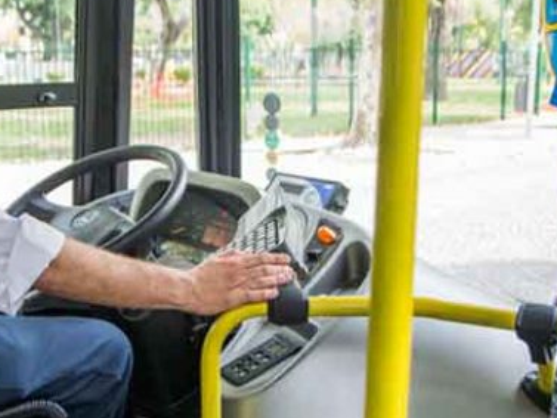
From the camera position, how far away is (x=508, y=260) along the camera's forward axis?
8.02ft

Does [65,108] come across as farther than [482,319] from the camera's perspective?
Yes

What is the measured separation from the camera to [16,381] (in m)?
1.63

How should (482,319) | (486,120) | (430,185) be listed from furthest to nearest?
(486,120) → (430,185) → (482,319)

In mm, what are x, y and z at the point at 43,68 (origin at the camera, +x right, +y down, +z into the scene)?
(-613, -366, 2612)

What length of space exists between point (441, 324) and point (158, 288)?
0.48 metres

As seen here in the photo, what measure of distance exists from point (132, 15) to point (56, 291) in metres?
1.35

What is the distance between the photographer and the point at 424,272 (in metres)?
1.92

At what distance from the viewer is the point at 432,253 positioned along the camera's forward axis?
247 centimetres

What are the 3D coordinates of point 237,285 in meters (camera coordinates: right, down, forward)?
(-0.06, 0.12, 1.55)

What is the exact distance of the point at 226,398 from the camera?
5.48ft

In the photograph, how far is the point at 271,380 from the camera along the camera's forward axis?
1661 mm

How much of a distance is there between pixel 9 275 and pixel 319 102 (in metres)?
1.48

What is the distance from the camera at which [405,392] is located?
75 centimetres

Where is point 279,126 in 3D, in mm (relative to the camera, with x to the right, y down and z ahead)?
(4, -236, 2878)

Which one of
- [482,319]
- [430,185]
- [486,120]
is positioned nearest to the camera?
[482,319]

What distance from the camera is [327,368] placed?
1666mm

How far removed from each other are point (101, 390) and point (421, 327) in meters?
0.57

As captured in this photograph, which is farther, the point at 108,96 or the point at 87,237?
the point at 108,96

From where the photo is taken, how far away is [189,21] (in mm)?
2930

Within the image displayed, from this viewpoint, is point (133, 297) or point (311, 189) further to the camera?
point (311, 189)

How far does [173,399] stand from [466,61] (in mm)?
1009

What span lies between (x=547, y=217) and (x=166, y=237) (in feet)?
3.08
